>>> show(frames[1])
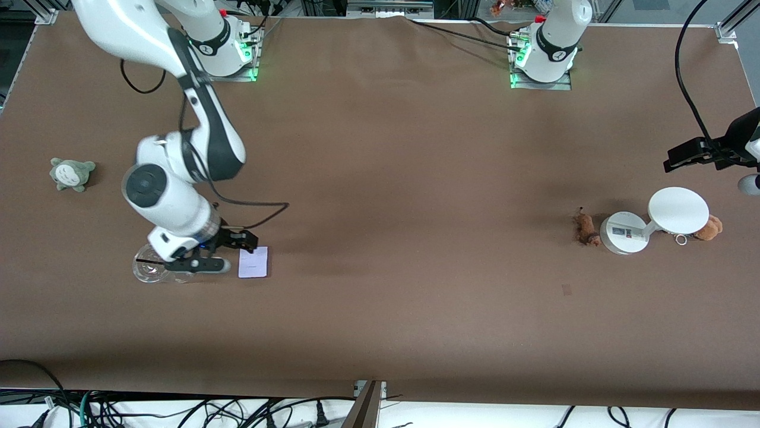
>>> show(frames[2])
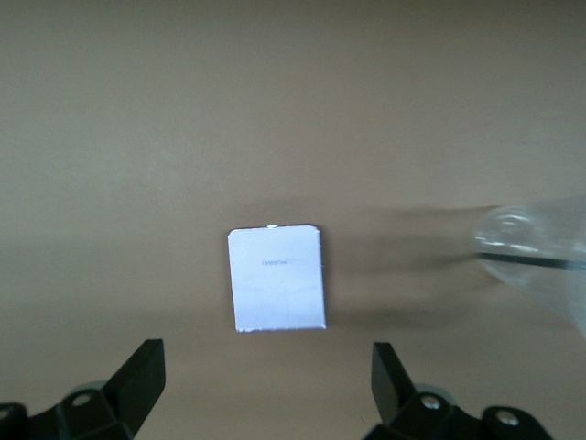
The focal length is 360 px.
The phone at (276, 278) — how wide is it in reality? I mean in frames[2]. 7.7 cm
